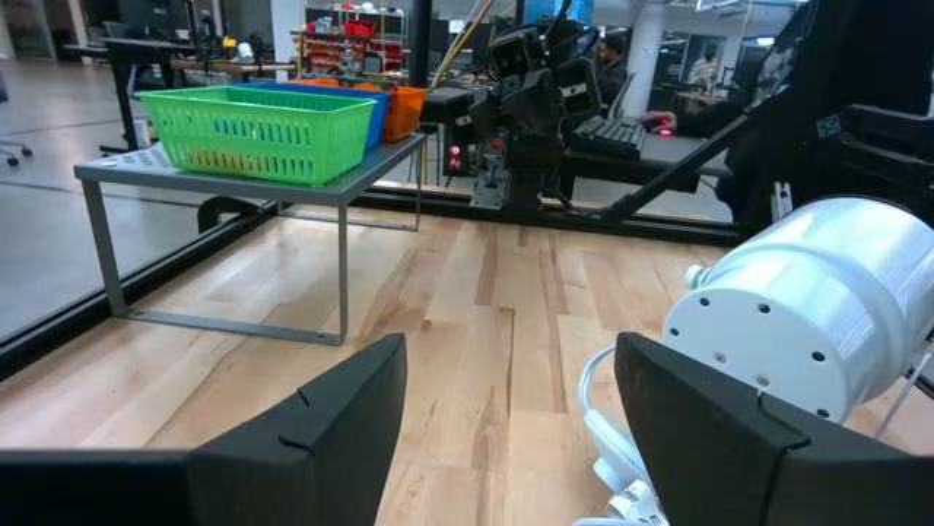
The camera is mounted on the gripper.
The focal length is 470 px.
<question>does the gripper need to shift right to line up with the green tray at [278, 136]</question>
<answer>no</answer>
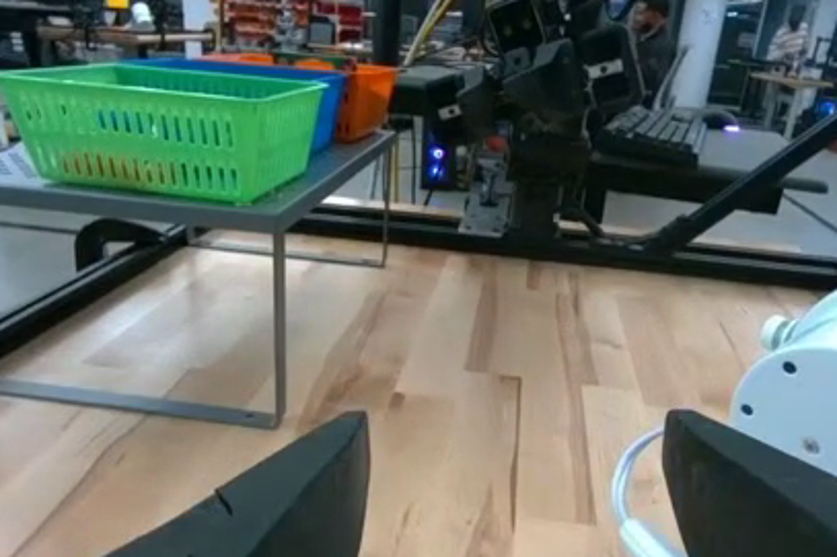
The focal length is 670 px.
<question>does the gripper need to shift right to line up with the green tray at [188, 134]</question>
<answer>no</answer>
